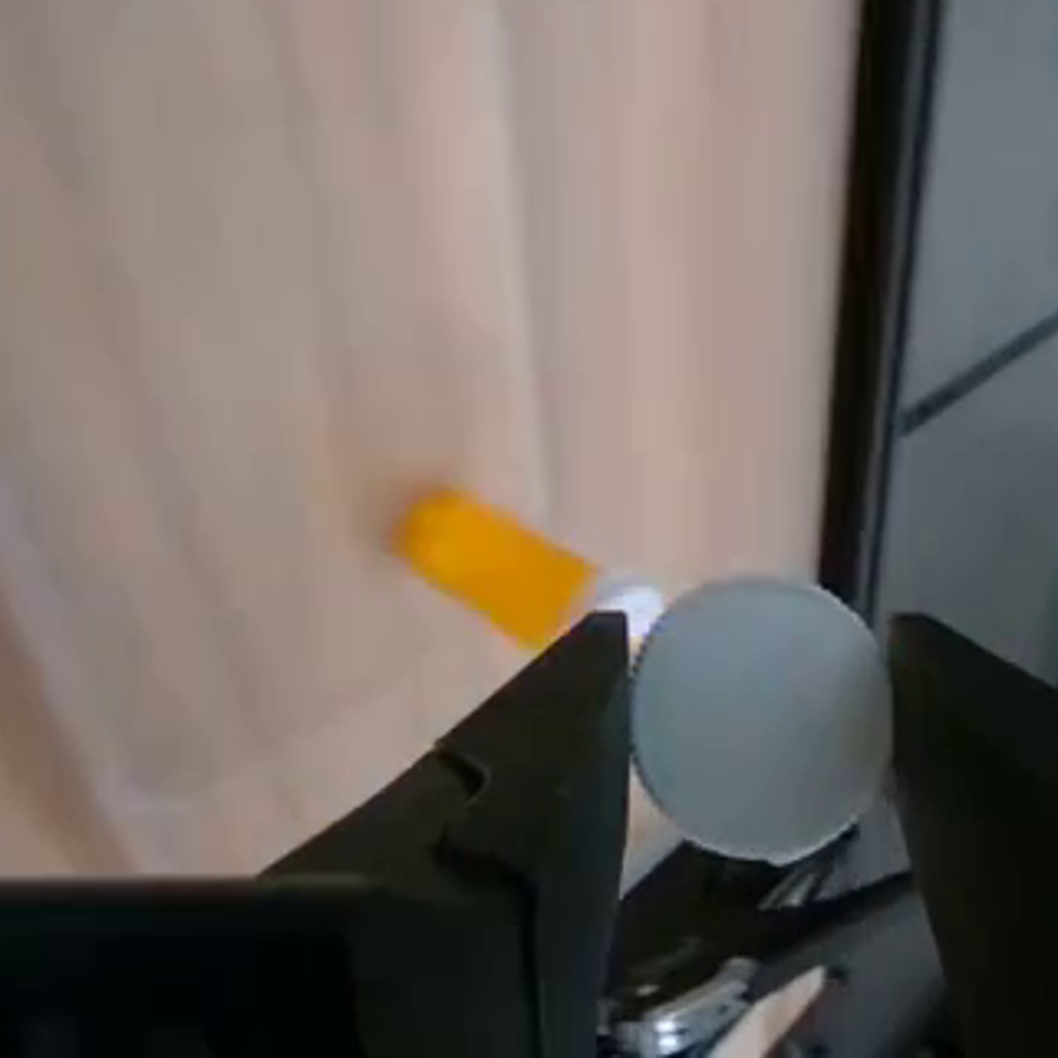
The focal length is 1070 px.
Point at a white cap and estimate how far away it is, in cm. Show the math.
Location: (759, 683)
Edges: (763, 581), (763, 858)
Size in the image = 858 - 581 = 277 px
Actual size ≈ 2.7 cm
Depth = focal length · actual size / size in the image = 1070 · 2.7 / 277 = 10.4 cm
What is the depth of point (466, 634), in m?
0.29
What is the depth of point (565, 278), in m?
0.27
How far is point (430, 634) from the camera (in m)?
0.28
